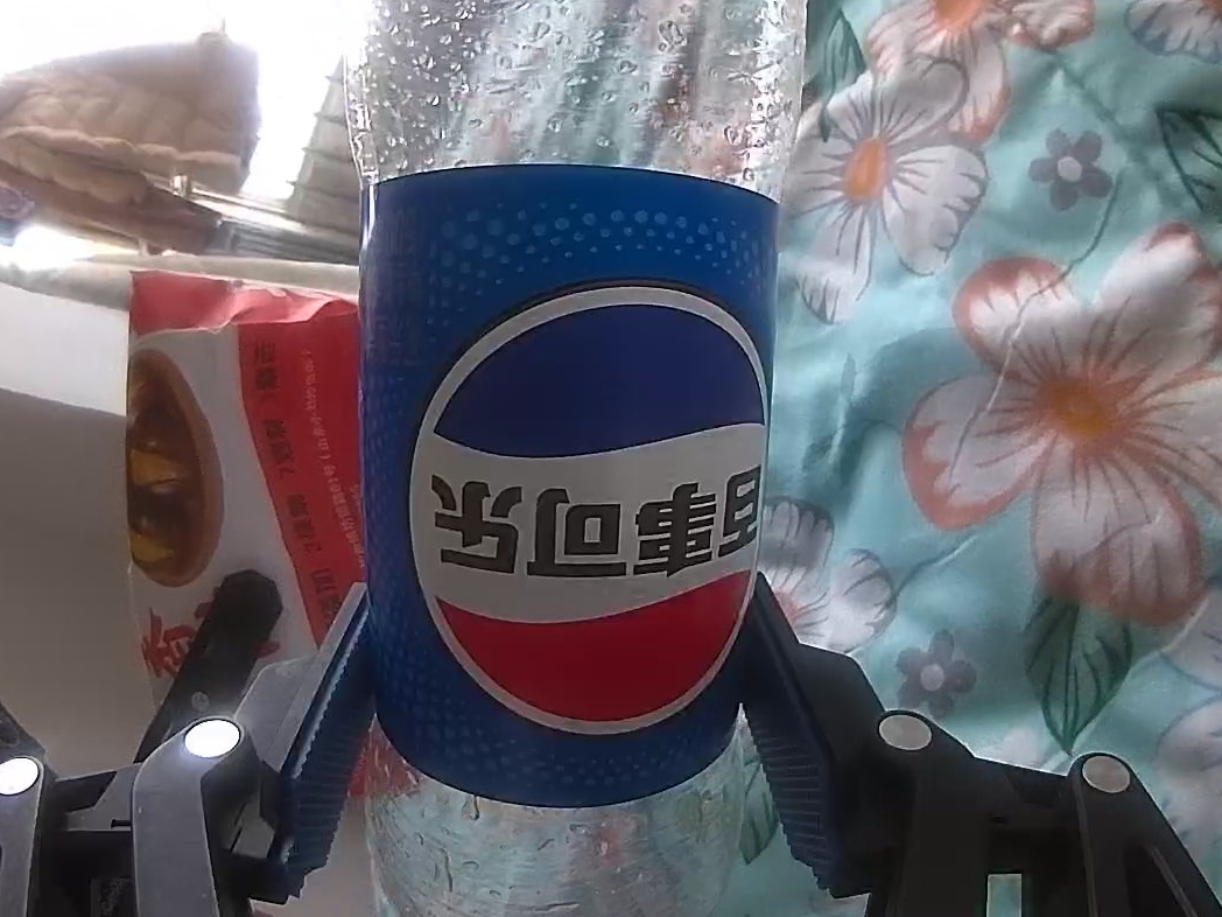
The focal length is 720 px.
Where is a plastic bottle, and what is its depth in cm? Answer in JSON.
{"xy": [575, 82], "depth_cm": 8.1}
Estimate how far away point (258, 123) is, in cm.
189.9
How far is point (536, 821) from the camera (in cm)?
9.2
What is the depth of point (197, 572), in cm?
24.8
